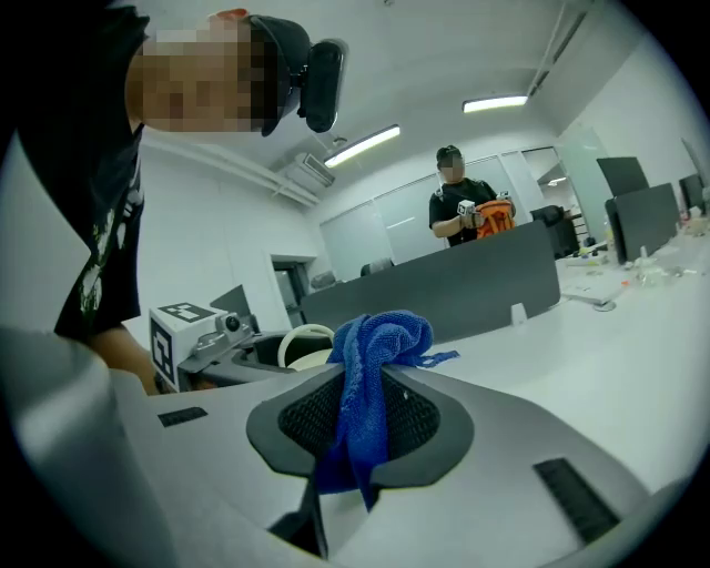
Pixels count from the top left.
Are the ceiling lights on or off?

On

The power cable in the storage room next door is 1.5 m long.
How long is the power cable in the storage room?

The power cable in the storage room is 1.5 m long.

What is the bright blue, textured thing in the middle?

A cloth, like a towel

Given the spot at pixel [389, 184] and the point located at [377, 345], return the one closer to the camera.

point located at [377, 345]

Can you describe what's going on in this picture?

A gripper is in the foreground of a bright office with white desks, dark partitions and monitors. One person leans in close on the left with a device strapped to their head, while another stands behind a partition holding something orange. Both people's faces are blurred out.

